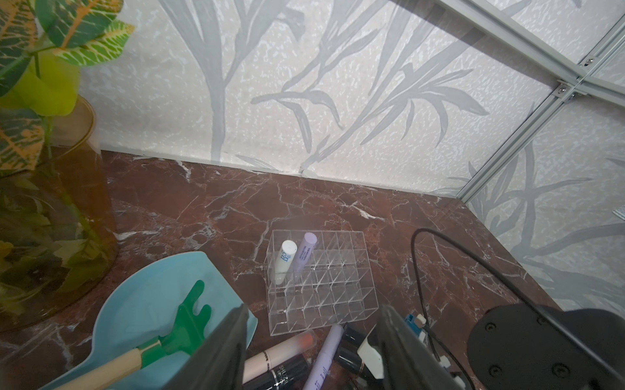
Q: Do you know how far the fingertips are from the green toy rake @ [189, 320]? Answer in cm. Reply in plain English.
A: My estimate: 21.5 centimetres.
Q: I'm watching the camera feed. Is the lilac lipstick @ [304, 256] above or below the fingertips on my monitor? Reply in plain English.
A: In the photo, the lilac lipstick @ [304, 256] is above the fingertips.
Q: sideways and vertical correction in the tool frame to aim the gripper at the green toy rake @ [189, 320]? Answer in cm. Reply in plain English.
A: It's 13.5 centimetres left and 13.9 centimetres down.
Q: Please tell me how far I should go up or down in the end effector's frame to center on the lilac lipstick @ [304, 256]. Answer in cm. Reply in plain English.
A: It's 10.0 centimetres down in the gripper's frame.
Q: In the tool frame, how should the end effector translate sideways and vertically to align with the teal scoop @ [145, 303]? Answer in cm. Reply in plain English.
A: It's 18.8 centimetres left and 12.8 centimetres down.
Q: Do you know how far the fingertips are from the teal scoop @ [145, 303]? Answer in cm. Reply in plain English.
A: My estimate: 25.1 centimetres.
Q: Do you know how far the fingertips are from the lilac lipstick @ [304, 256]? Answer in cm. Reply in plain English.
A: My estimate: 17.9 centimetres.
